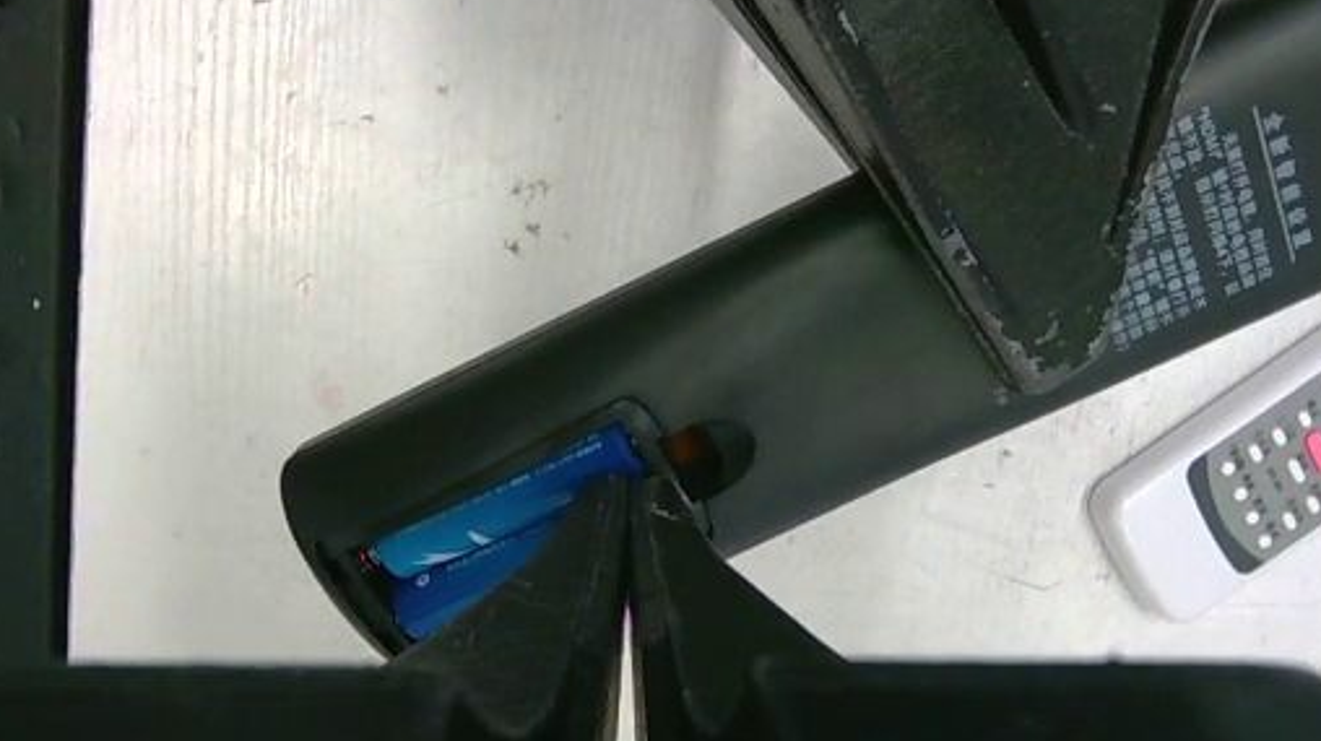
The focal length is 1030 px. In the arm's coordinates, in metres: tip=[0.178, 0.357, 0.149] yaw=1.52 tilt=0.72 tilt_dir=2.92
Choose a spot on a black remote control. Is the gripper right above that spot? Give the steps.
Black remote control: pixel (1275, 206)
Spot straight below the gripper: (554, 352)
Offset right in the picture ≈ 0.088 m
Offset up in the picture ≈ 0.043 m
Picture right, in the arm's axes = (cos(yaw), sin(yaw)) = (cos(1.52), sin(1.52)) = (0.051, 0.999)
Picture up, in the arm's axes = (-sin(yaw), cos(yaw)) = (-0.999, 0.051)
Move = offset right × picture right + offset up × picture up = 0.088 × (0.051, 0.999) + 0.043 × (-0.999, 0.051) = (-0.038, 0.090) m
Goal = tip + move = (0.178, 0.357) + (-0.038, 0.090) = (0.140, 0.447) m
Distance to move = √((-0.038)² + 0.090²) = 0.098 m
Lined up (within 0.02 m)? 0.098 ≥ 0.02, so no
